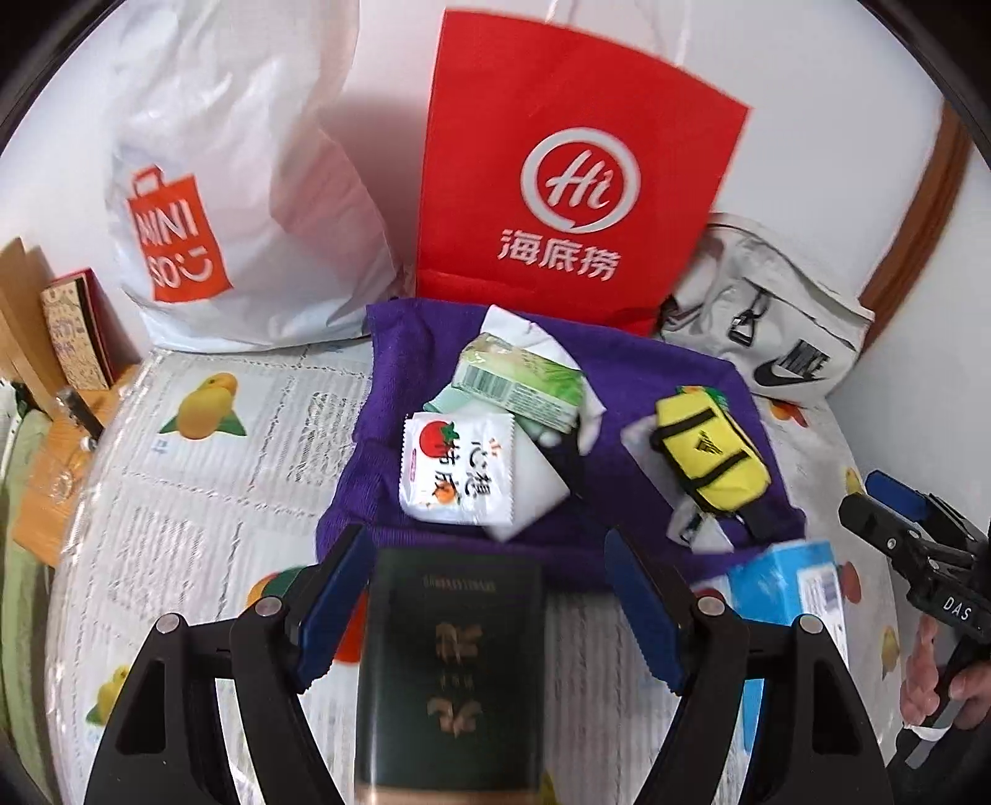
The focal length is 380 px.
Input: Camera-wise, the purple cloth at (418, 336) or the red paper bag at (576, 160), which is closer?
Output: red paper bag
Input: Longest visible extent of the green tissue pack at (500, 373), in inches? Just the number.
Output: 2.8
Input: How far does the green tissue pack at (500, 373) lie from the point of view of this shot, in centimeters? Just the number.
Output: 20.9
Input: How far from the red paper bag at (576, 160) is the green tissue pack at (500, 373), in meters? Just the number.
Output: 0.163
